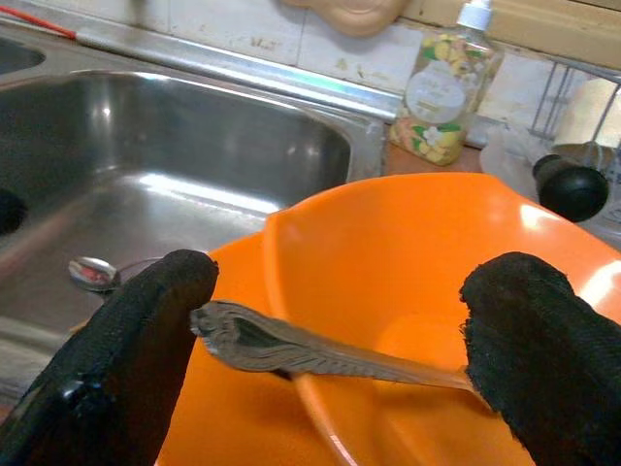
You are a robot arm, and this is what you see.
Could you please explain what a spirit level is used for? A spirit level is used to check whether a surface is perfectly horizontal or vertical.
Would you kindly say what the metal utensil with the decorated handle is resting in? An orange bowl
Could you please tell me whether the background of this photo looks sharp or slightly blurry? Slightly blurry
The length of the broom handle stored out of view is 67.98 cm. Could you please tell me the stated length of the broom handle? The broom handle's stated length is 67.98 cm.
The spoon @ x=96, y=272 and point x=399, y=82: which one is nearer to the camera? the spoon @ x=96, y=272
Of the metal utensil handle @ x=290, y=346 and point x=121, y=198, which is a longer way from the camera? point x=121, y=198
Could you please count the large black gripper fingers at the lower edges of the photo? Two
